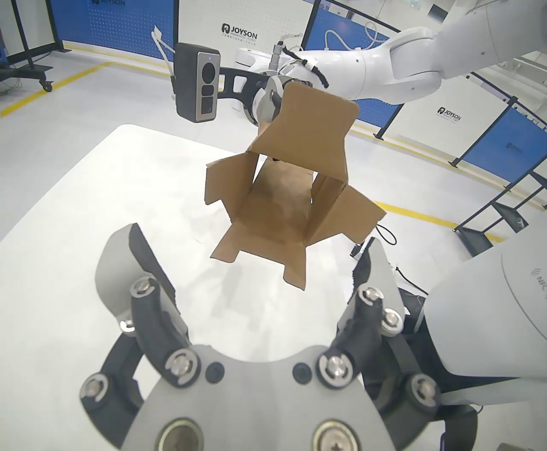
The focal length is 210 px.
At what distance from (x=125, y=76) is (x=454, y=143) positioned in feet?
14.895

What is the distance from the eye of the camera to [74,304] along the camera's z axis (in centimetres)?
26.5

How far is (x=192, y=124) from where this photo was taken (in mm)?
1862

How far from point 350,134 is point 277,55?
302.6cm

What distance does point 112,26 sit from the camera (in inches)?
83.93

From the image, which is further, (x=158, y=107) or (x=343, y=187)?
(x=158, y=107)

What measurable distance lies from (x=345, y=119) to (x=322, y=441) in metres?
0.122

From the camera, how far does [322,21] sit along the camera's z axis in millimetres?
2043

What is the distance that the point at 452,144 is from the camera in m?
2.912

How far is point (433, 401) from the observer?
5.5cm

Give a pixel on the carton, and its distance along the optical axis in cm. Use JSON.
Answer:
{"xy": [295, 188], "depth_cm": 26.3}

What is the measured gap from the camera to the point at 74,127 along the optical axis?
141.6cm

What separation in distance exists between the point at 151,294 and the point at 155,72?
339.4cm

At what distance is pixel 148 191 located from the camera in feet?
1.410

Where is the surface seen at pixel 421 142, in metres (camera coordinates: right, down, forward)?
(2.452, -1.324, 2.998)

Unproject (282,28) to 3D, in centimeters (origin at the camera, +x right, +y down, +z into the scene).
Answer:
(23.1, -221.0, 212.9)

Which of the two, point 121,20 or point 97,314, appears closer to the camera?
point 97,314

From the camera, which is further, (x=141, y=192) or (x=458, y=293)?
(x=141, y=192)
